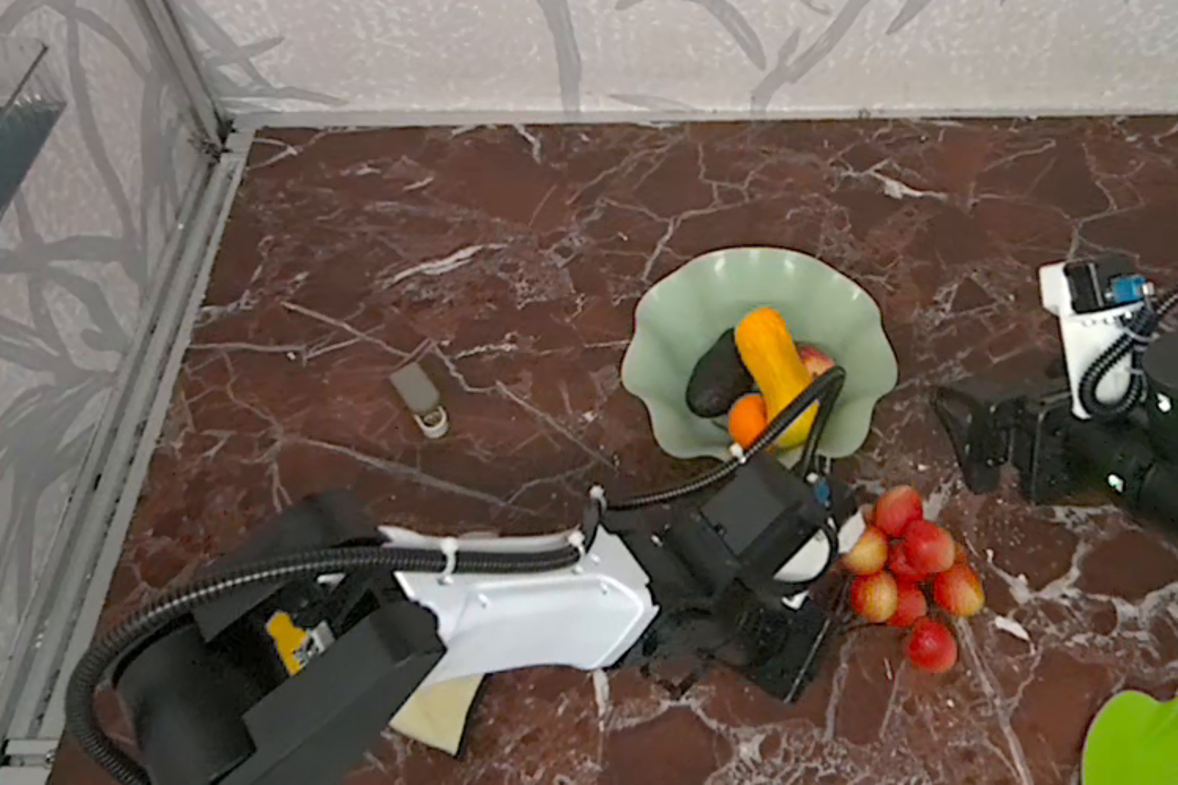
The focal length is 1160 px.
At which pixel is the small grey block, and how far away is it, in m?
(420, 394), 0.986 m
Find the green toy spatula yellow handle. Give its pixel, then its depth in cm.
(1140, 754), 83.4 cm
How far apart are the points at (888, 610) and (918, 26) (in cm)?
60.5
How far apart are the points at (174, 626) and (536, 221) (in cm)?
69.5
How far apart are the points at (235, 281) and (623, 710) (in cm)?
55.5
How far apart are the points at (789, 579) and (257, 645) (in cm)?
36.6
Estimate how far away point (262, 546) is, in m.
0.493
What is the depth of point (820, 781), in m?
0.824
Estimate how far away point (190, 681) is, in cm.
47.2
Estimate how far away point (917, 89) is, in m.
1.251
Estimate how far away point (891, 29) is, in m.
1.201
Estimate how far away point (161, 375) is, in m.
1.062
